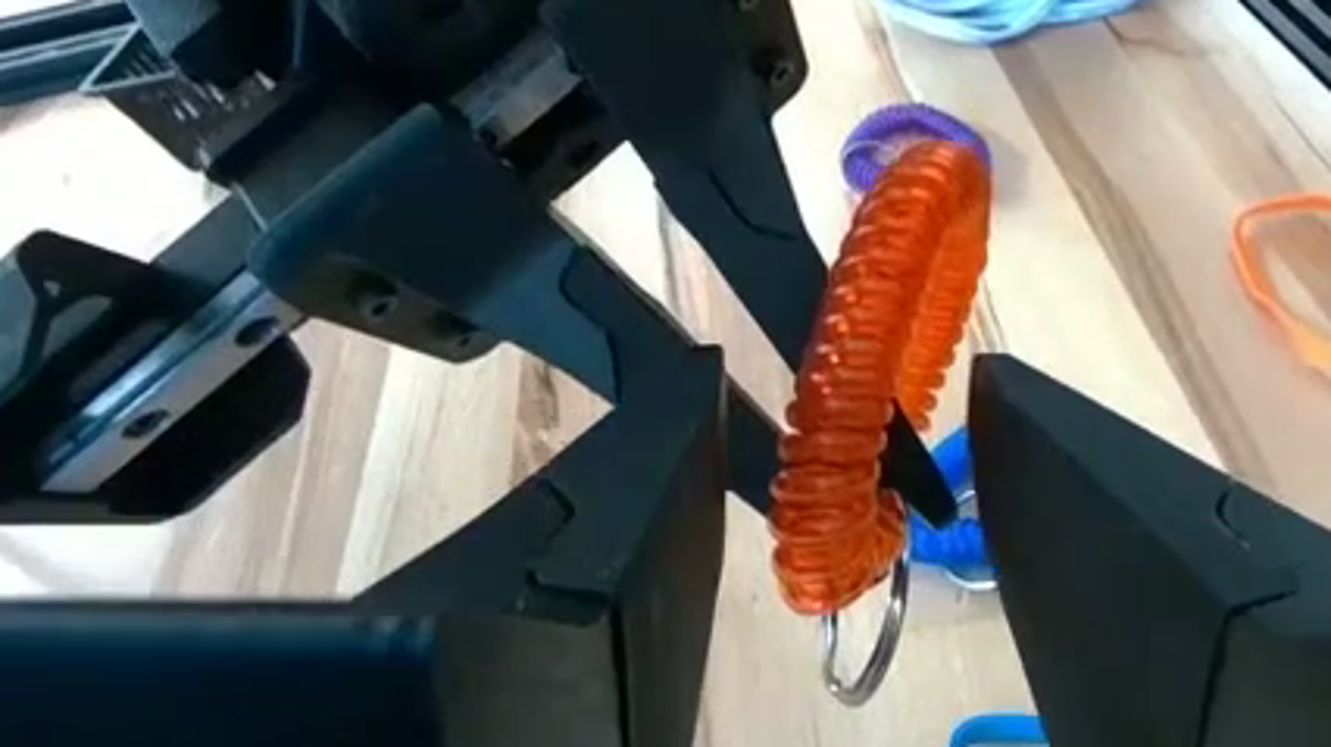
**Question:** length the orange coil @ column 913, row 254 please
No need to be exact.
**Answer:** 53 mm

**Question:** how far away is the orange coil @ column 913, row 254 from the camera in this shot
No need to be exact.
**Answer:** 108 mm

